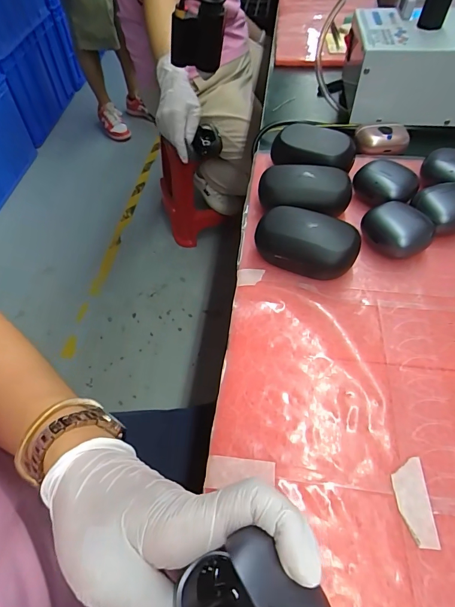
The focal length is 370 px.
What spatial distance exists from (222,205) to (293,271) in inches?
38.43

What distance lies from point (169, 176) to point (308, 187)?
1.04m

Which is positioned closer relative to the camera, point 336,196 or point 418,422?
point 418,422

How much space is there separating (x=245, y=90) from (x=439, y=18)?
2.068 ft

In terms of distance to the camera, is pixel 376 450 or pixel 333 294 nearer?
pixel 376 450

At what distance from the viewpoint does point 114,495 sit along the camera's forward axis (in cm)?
17.6

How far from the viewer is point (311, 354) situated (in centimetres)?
27.8

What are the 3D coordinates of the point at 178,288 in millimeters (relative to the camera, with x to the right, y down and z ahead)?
(-163, -51, 1232)

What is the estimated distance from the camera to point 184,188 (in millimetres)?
1259

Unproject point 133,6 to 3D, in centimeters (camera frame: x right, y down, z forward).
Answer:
(-20.8, -66.0, 81.9)

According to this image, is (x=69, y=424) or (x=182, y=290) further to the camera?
(x=182, y=290)

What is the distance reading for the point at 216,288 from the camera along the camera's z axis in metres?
1.19

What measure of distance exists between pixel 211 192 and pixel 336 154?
895 mm

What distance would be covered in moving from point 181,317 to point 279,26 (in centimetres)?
78.0

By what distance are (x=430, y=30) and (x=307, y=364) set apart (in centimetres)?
41.2

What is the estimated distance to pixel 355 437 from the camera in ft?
0.79

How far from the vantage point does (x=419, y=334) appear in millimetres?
283

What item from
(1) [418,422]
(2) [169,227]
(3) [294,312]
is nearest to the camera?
(1) [418,422]

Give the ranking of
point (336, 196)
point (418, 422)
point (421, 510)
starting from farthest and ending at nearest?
1. point (336, 196)
2. point (418, 422)
3. point (421, 510)

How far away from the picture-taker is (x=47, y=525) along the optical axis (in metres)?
0.28

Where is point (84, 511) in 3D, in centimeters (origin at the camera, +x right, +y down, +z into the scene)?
(-6.7, 9.7, 17.2)

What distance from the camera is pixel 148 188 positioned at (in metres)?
1.58

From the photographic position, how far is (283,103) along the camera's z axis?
1.692 ft
